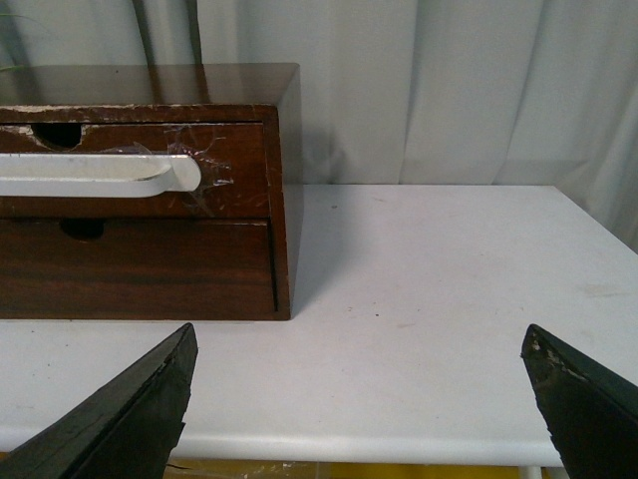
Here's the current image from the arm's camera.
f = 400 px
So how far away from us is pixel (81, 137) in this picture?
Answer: approx. 30.4 centimeters
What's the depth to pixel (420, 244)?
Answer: approx. 52.8 centimeters
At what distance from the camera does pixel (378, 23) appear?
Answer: approx. 53.4 centimeters
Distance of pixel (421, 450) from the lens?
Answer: approx. 28.7 centimeters
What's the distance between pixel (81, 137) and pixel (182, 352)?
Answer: approx. 28.4 centimeters
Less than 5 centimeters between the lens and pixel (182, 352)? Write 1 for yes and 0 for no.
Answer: 0
